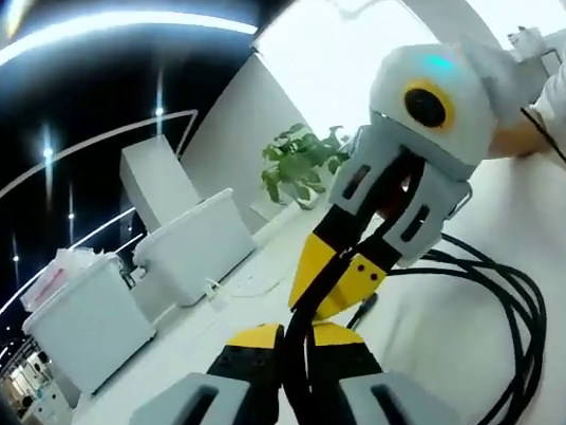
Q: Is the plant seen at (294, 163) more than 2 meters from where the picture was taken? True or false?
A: False.
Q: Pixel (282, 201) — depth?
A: 94.8 centimeters.
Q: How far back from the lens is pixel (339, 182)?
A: 13.7 centimeters.
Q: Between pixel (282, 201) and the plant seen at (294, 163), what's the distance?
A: 19.4 centimeters.
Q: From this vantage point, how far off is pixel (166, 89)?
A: 234.5 centimeters.
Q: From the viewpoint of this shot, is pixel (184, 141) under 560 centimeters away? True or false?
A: True.
